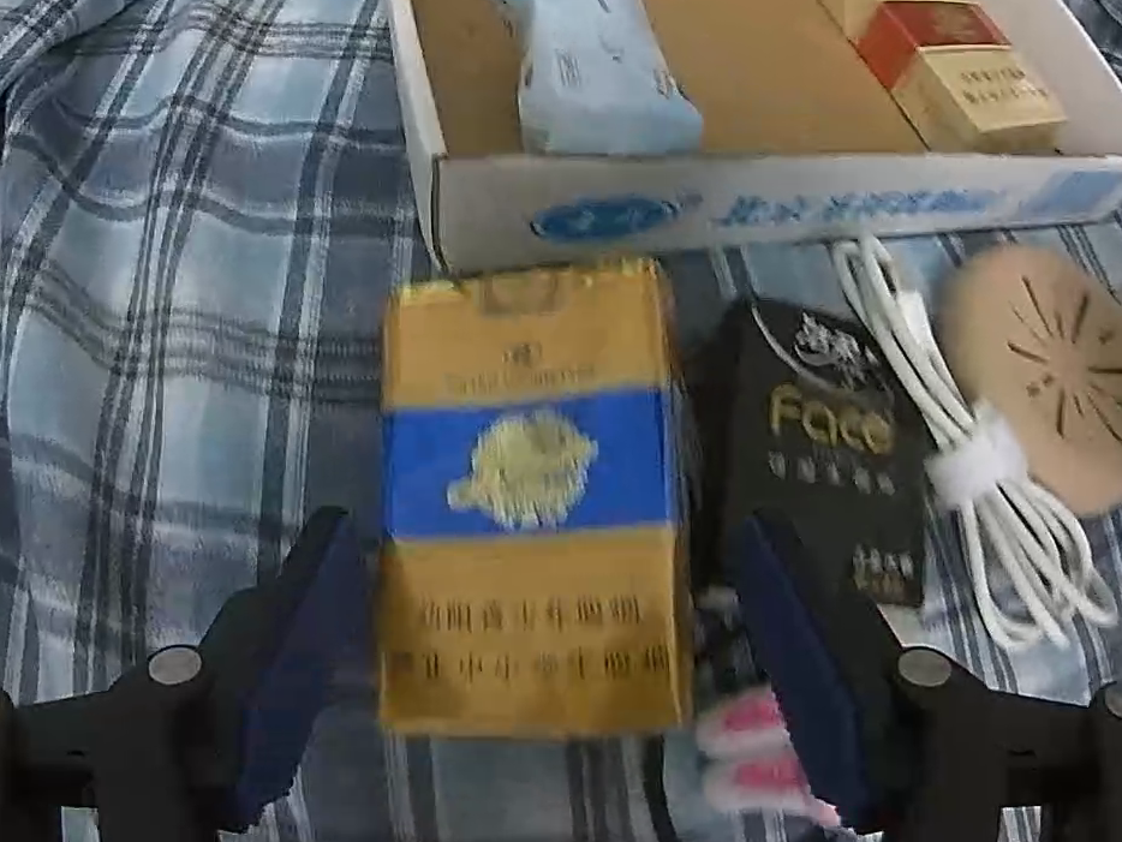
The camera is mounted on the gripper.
Input: Swinging the camera right or left: which one points it more at the plaid cloth at column 173, row 248?
[A] right
[B] left
Output: [B] left
Input: Suppose the light blue tissue pack at column 594, row 90 leans over sideways onto the round tan disc at column 1040, row 345. Which side of the light blue tissue pack at column 594, row 90 should be propped, left or right, camera's view?
[A] left
[B] right
Output: [B] right
Input: An instruction says 'move ___ from the round tan disc at column 1040, row 345 to reach the black packet at column 806, row 427' in the camera's view. Which word would make it wrong, right or left?
[A] left
[B] right
Output: [B] right
Input: To tow the black packet at column 806, row 427 further from the centre of the photo, which side of it should the rope be tied to, right or left?
[A] right
[B] left
Output: [A] right
